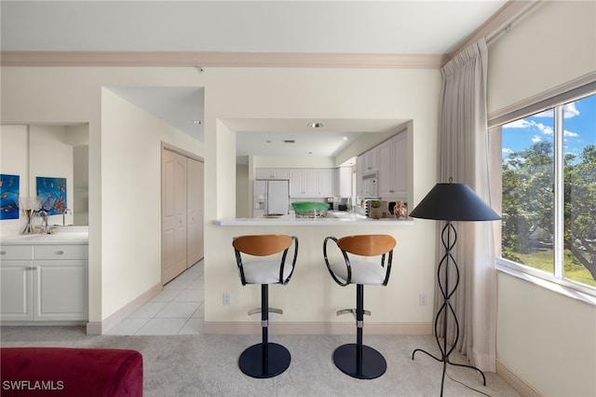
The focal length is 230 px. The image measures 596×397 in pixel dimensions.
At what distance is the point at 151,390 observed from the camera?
5.50ft

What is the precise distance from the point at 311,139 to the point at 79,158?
3537 millimetres

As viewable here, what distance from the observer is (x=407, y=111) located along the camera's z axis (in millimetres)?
2322

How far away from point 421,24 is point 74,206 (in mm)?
4180

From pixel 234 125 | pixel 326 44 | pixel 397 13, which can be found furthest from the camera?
pixel 234 125

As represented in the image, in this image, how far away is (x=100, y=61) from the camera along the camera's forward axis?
2.27 meters

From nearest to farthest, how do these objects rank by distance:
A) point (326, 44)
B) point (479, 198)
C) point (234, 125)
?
point (479, 198) → point (326, 44) → point (234, 125)

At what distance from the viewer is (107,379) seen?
2.84 ft

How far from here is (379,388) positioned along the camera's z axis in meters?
1.69

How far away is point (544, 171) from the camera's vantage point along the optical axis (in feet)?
5.14

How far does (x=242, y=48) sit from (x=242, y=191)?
5.93m

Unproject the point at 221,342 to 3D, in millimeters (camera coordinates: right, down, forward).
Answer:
(-721, 1351, 2201)

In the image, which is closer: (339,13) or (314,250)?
(339,13)

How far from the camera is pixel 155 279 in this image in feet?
10.8

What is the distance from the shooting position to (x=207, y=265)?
2.30 meters

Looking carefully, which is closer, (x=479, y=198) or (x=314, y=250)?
(x=479, y=198)

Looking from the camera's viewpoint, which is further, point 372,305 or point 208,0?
point 372,305

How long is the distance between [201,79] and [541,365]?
3.45 metres

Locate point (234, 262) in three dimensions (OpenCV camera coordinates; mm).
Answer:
(-627, 627, 2307)

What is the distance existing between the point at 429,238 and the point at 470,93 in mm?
1316

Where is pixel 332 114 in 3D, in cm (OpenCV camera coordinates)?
(35, -83, 232)

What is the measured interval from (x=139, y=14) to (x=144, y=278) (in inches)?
112

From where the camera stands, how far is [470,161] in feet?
6.21
